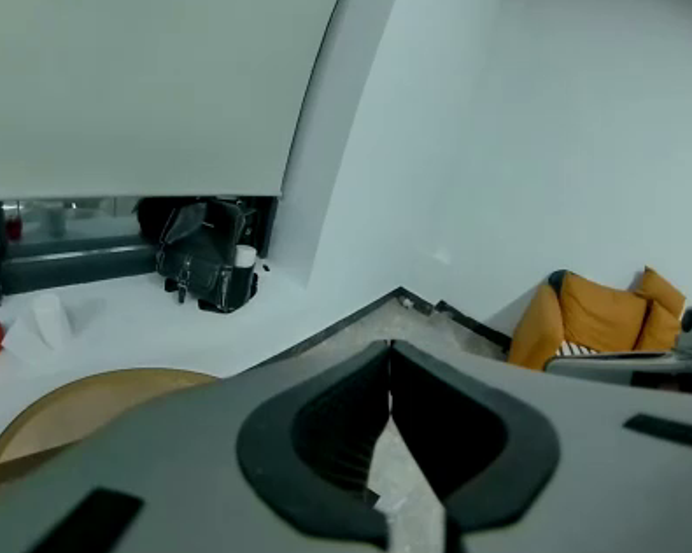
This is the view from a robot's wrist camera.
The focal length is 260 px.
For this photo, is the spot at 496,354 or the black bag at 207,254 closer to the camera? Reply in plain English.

The nearer one is the black bag at 207,254.

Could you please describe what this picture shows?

A tilted wrist-camera view shows dark gripper fingers over a grey surface in a white-walled room, with a black bag on a white ledge to the left and an orange seat with cushions to the right.

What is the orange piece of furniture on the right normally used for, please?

Sitting and relaxing.

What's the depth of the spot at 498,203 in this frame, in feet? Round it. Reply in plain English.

The camera is 4 ft from the spot at 498,203.

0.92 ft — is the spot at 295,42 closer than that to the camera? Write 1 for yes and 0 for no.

0

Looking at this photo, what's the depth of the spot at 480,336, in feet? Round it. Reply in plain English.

Roughly 6 ft.

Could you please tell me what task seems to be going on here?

Unclear; the gripper isn't visibly holding anything.

